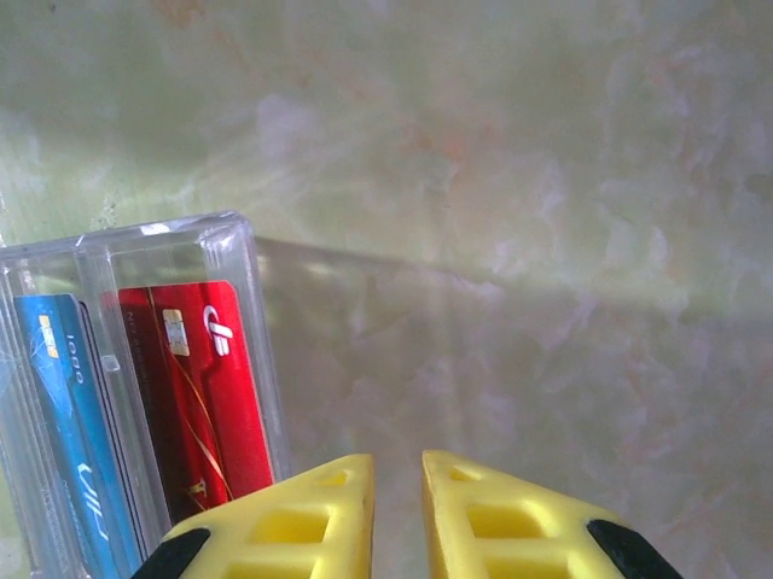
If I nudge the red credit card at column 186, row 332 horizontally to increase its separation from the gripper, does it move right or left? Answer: Left.
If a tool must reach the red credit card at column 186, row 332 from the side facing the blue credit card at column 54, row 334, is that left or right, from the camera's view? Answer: Left.
